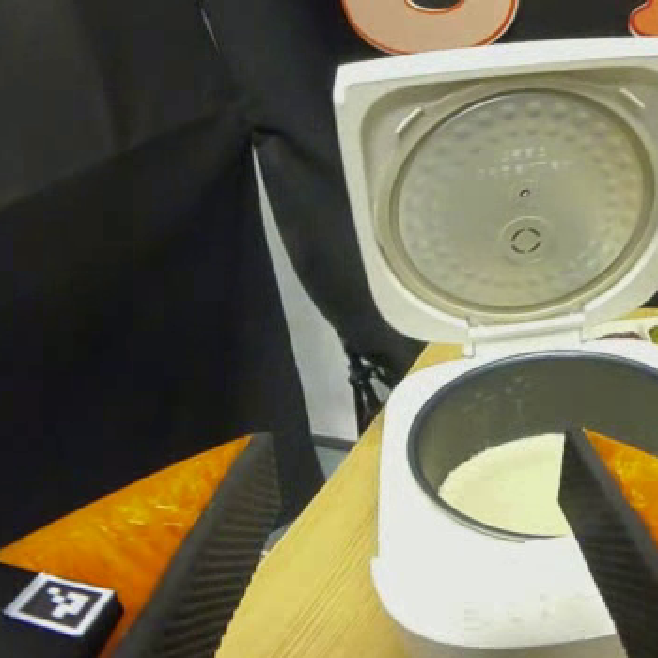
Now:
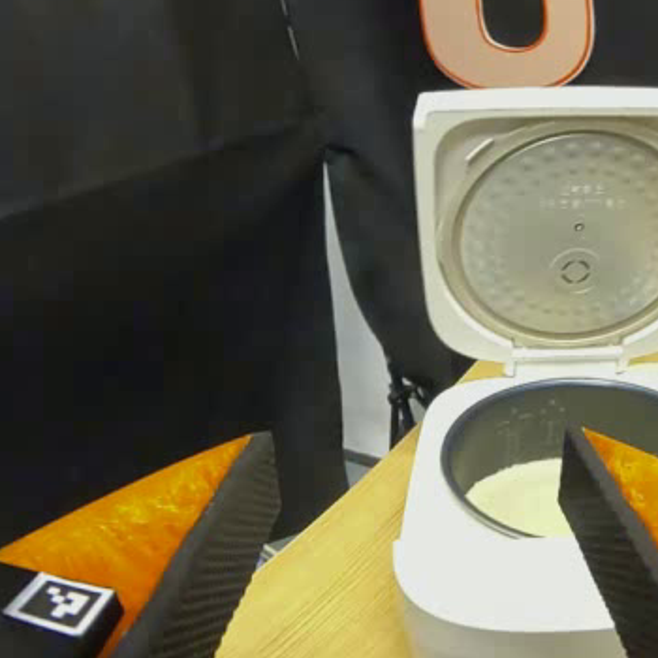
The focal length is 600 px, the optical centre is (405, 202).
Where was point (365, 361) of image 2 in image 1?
[320, 344]
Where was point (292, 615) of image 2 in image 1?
[285, 628]
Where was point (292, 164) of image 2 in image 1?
[218, 152]
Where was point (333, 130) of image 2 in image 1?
[257, 112]
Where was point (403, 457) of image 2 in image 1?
[371, 452]
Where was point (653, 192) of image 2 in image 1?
[599, 149]
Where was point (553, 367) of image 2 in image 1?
[514, 343]
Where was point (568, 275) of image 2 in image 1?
[518, 245]
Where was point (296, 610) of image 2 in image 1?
[288, 622]
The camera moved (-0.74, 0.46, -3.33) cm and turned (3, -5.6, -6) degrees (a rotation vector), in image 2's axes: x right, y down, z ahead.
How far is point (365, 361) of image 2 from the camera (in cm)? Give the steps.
Same point in image 1: (320, 344)
Lens distortion: too large to triangulate
Estimated depth ≈ 122.5 cm
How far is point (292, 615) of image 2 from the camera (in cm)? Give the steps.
Same point in image 1: (285, 628)
Lens distortion: too large to triangulate
Estimated depth ≈ 36.6 cm
